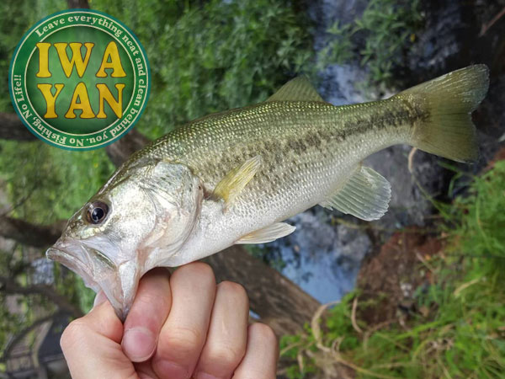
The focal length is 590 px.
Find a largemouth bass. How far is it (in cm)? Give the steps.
Position in the image: (256, 176)
Edges: (47, 253), (485, 92)
Size in the image = sqrt((485 - 47)^2 + (253 - 92)^2) = 467 px
Actual size: about 22.5 cm
Distance = focal length * actual size / size in the image = 590 * 22.5 / 467 = 28.4 cm
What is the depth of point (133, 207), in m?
0.259
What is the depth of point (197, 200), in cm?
27.1
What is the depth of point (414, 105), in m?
0.316
